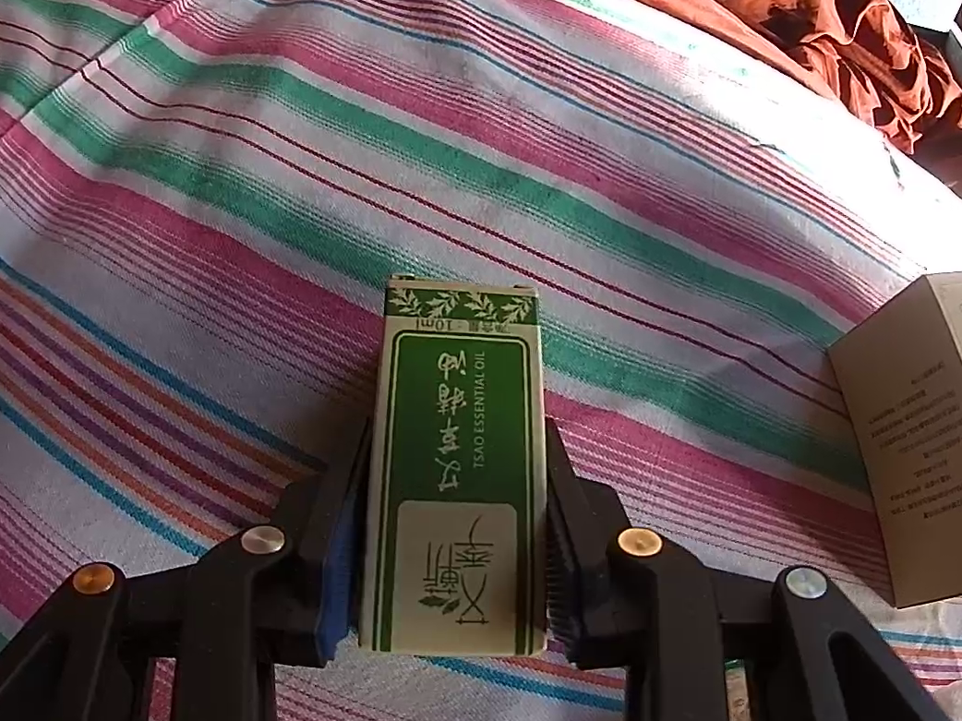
**Determine whether the green essential-oil carton is narrower than 20 millimetres.**
No.

**At what distance from the camera does the brown cloth appear, in millimetres? No need to be exact. Spell it out.**
Three hundred twenty millimetres.

**Which would the camera see as farther away: the striped bedspread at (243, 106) or the green essential-oil carton?**
The striped bedspread.

